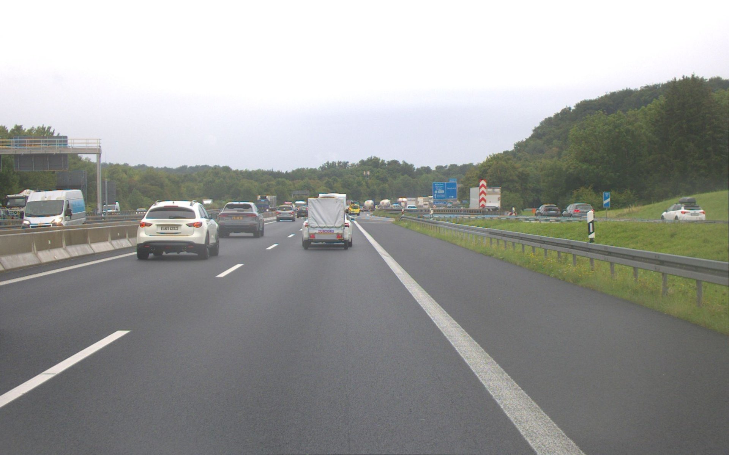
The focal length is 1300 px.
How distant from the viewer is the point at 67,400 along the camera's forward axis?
393 inches

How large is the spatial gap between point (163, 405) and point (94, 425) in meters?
1.15

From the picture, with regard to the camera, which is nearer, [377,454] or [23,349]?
[377,454]

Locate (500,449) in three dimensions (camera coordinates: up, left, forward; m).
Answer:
(-1.42, -0.87, 8.16)

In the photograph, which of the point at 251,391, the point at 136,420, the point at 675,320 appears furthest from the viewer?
the point at 675,320

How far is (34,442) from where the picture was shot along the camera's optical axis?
8.22 metres

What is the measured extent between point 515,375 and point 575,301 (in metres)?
9.23

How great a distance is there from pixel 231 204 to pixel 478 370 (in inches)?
1944

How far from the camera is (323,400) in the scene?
10.2 m

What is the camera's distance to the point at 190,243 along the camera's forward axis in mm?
34678

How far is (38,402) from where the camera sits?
998cm

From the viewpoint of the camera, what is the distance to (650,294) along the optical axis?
2142 cm

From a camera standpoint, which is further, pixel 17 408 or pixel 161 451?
pixel 17 408

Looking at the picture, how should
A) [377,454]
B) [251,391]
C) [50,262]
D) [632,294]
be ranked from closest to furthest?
1. [377,454]
2. [251,391]
3. [632,294]
4. [50,262]

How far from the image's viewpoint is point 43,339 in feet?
47.4

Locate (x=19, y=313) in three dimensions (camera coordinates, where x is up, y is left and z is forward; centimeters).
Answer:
(-126, 478, 1815)

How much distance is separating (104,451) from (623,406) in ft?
13.2

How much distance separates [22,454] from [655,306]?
44.5ft

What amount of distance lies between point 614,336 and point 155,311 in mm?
6722

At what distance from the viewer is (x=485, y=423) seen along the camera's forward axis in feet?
30.1

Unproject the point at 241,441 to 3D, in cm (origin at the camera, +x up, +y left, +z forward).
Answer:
(-140, 78, 838)

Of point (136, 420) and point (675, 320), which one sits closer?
point (136, 420)

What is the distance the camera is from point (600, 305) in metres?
19.7
